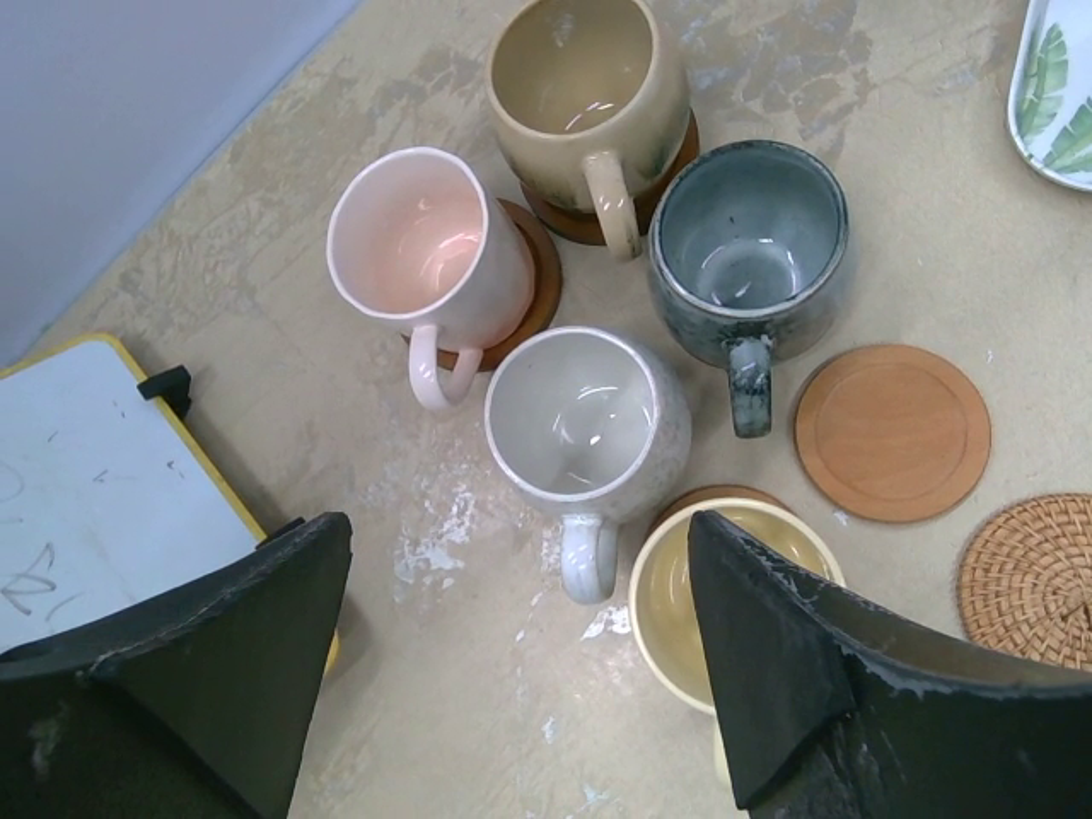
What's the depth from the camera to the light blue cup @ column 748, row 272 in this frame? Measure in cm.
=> about 35 cm
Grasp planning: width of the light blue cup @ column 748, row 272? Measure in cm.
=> about 9 cm
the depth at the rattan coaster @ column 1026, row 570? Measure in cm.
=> about 30 cm
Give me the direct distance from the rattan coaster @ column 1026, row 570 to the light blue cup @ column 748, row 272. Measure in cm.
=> about 19 cm
